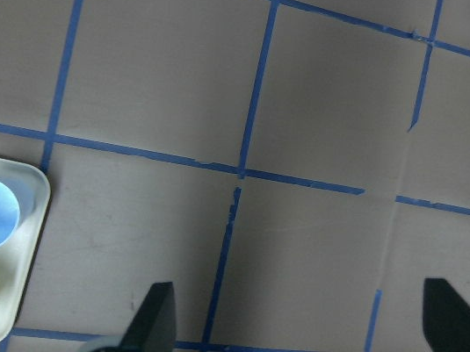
- How far ahead, along the approach direction, is the IKEA cup at pixel x=0, y=204 from the gripper fingers? [cm]
- 29.5 cm.
- With respect to the gripper, is the IKEA cup at pixel x=0, y=204 located on the left or on the right?
- Left.
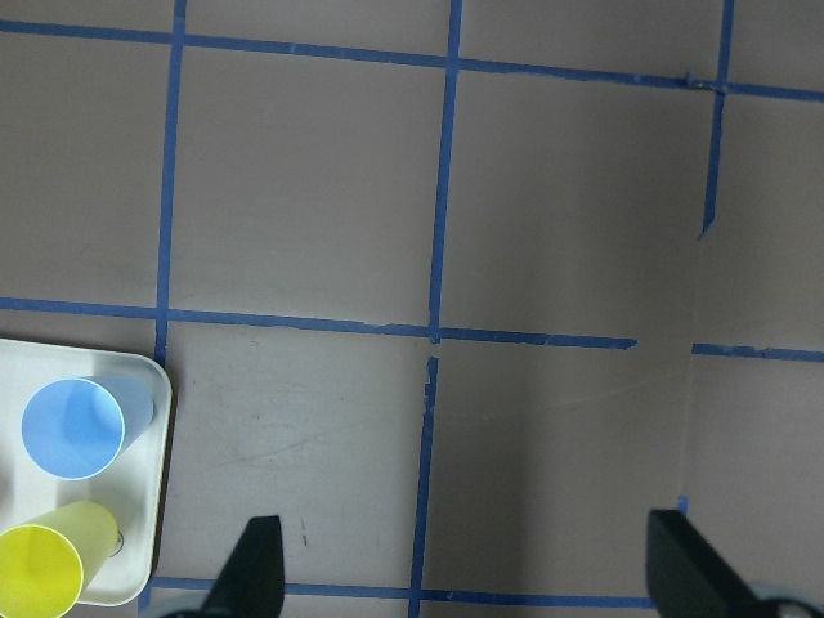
- How far ahead, along the approach direction, is the IKEA cup at pixel x=81, y=421 from the gripper fingers? [cm]
- 30.7 cm.
- With respect to the gripper, is the IKEA cup at pixel x=81, y=421 located on the left or on the right?
- Left.
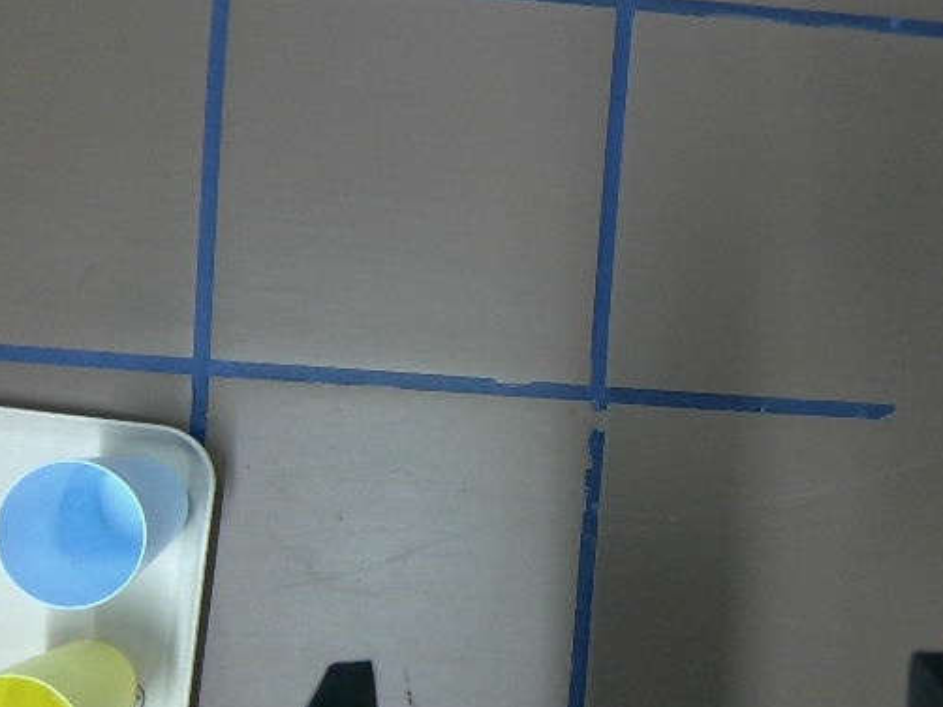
- How far ahead, along the approach direction, is the IKEA cup at pixel x=83, y=523 from the gripper fingers? [cm]
- 30.3 cm.
- With respect to the gripper, is the IKEA cup at pixel x=83, y=523 located on the left or on the right?
- Left.
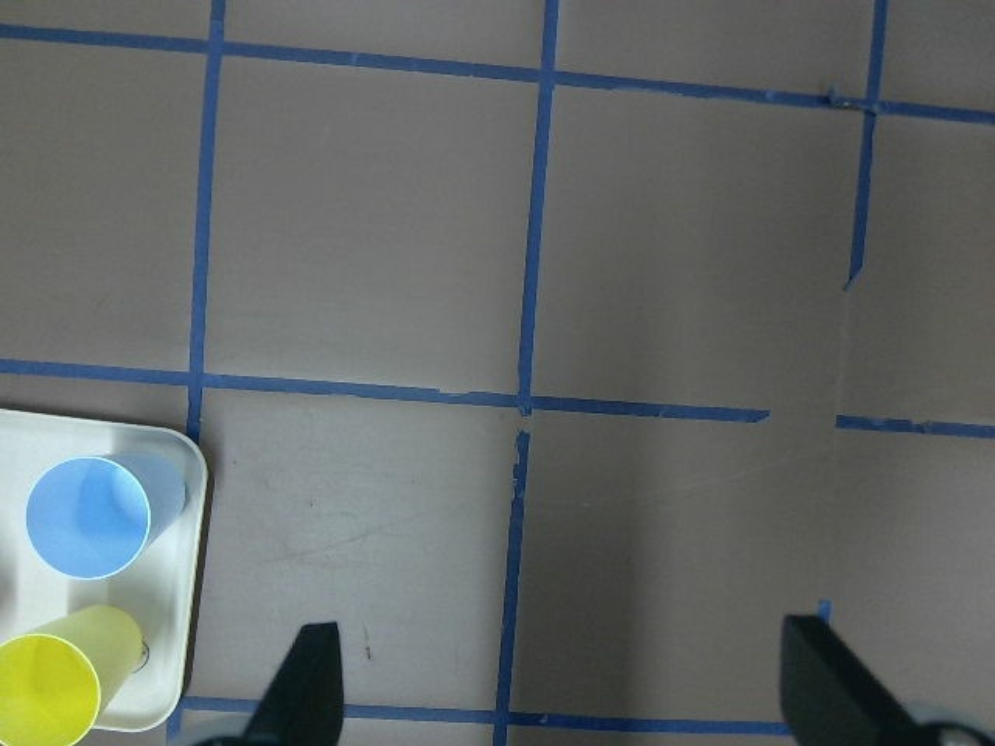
- How far ahead, along the approach direction, is the IKEA cup at pixel x=98, y=508 from the gripper fingers? [cm]
- 30.4 cm.
- With respect to the gripper, is the IKEA cup at pixel x=98, y=508 located on the left or on the right?
- Left.
